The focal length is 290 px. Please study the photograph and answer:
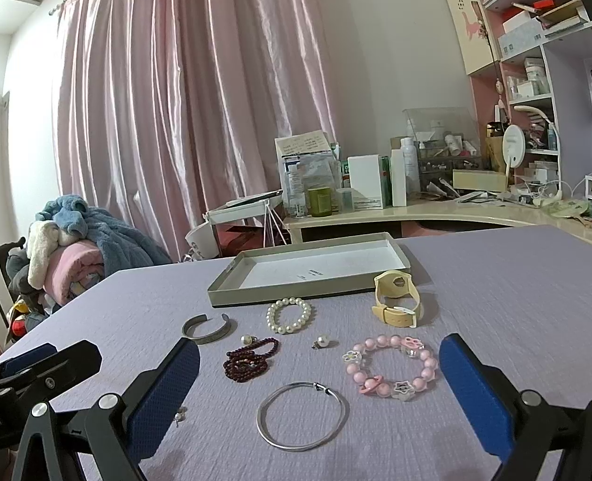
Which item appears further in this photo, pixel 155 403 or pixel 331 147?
pixel 331 147

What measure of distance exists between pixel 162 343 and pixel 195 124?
1.115m

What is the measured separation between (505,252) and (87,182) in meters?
1.852

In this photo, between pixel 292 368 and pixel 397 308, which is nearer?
pixel 292 368

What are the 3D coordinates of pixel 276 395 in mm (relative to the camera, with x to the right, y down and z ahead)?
(-19, 135, 227)

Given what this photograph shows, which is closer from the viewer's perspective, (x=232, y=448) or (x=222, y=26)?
(x=232, y=448)

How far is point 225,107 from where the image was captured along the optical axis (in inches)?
45.07

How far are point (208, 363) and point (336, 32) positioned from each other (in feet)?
4.556

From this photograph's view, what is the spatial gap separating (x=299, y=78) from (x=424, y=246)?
3.356 ft

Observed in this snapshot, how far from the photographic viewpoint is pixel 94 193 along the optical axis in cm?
132.2

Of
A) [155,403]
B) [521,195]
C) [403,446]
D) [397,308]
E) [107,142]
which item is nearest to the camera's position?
[155,403]

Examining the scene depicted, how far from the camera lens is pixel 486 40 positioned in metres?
0.789

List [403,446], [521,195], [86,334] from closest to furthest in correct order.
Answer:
[403,446], [86,334], [521,195]

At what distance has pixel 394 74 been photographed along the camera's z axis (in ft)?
3.666

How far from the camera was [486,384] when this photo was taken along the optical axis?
64 mm

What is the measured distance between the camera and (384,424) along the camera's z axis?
17.4 centimetres

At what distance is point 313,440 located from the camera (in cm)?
17.2

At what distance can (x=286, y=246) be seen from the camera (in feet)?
1.886

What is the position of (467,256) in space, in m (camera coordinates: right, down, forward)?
(0.289, 0.024, 0.429)

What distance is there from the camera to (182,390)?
8.9 centimetres

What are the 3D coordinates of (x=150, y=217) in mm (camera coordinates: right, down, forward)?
(-742, -125, 1341)

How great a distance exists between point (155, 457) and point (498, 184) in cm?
119.6

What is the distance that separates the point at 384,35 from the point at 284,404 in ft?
4.801
